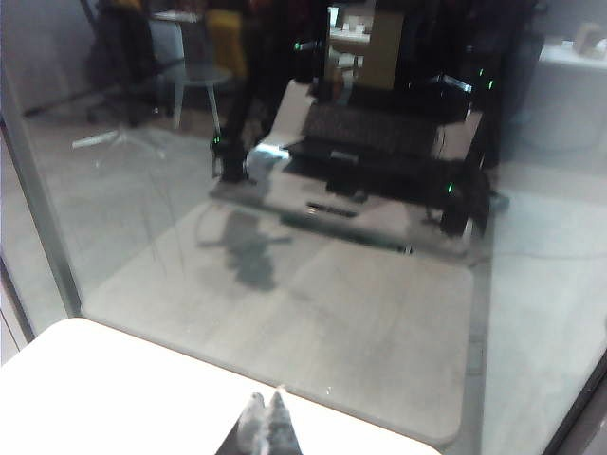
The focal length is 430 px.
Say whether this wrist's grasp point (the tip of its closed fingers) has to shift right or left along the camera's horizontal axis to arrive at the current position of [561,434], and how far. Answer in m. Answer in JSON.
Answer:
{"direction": "right", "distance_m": 0.348}

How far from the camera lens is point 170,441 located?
0.622 m

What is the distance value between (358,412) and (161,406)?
0.996 feet

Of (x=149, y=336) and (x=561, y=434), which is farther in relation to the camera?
(x=149, y=336)

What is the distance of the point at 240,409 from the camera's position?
0.671 metres

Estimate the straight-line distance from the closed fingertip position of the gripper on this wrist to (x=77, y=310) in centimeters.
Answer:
88.9

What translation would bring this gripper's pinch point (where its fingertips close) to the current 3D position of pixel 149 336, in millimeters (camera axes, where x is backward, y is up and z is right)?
(-687, -163, -279)

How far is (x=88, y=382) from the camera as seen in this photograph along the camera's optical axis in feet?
2.273

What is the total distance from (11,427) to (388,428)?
1.816 feet

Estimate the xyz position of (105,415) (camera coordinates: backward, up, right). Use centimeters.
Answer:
(-64.9, -28.4, -30.4)

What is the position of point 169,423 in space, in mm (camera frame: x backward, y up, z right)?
(-644, -293, -208)

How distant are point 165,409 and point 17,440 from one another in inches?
7.98

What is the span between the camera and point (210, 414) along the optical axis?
659 millimetres

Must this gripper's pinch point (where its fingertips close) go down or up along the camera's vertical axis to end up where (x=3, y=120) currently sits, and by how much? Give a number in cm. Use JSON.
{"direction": "up", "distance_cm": 20.2}

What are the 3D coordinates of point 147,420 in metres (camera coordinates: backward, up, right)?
(-0.645, -0.289, -0.240)

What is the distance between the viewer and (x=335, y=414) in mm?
672

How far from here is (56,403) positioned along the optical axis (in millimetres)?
658

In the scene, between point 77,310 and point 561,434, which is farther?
point 77,310

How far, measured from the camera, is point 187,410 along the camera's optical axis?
0.662 m

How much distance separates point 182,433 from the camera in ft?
2.072

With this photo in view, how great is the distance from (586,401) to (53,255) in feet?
2.936

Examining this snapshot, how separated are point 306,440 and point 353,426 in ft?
0.245

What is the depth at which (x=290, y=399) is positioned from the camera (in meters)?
0.692
